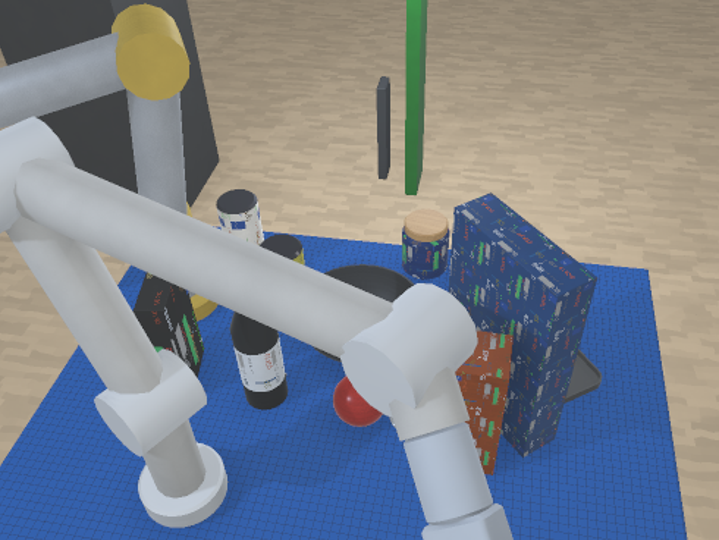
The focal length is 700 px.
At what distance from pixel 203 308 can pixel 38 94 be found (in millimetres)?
396

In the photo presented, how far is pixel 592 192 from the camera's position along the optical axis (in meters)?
2.48

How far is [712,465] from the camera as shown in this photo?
1.65m

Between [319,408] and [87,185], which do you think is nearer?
[87,185]

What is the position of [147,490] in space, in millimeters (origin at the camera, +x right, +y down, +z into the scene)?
(-257, 268, 853)

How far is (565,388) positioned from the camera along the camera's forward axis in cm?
84.8

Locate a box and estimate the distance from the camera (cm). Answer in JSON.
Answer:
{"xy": [486, 392], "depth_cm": 78.2}

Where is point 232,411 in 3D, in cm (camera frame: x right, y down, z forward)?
(-17.7, 19.7, 98.0)

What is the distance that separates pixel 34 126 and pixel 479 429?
0.57 meters

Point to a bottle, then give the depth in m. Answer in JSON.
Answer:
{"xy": [258, 361], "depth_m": 0.913}

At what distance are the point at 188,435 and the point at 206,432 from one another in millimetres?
161

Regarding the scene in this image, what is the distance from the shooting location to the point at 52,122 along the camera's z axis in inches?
85.70

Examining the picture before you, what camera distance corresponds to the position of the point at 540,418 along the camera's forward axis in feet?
2.83

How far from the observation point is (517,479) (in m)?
0.88

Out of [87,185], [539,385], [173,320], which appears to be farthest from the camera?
[173,320]

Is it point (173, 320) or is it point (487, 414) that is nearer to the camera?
point (487, 414)

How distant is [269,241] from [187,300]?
156 millimetres

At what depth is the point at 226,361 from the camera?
1050 mm

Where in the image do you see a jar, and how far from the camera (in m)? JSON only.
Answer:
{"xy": [424, 244], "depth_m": 1.113}

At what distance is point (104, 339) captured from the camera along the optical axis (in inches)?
27.68
